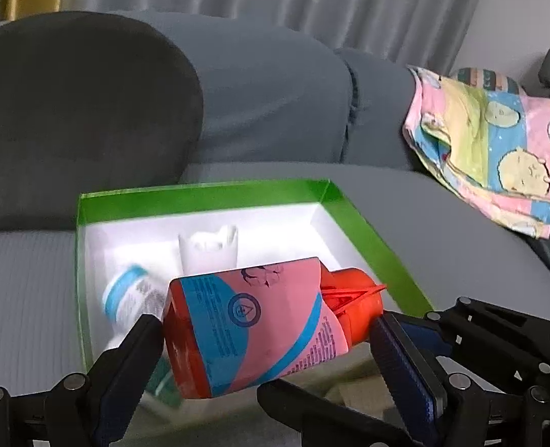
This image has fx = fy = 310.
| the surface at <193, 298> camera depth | 3.3 inches |
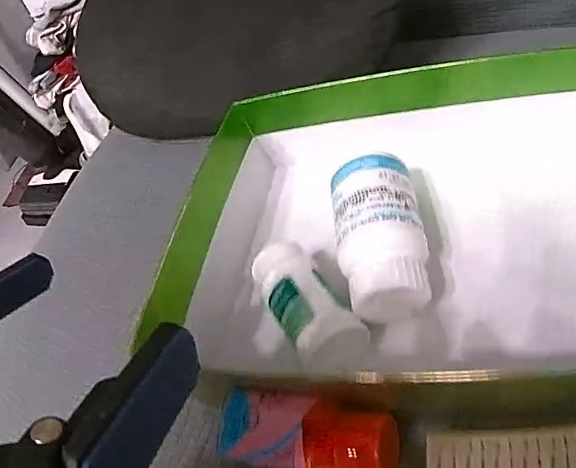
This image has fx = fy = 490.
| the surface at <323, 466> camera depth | 7.8 inches |
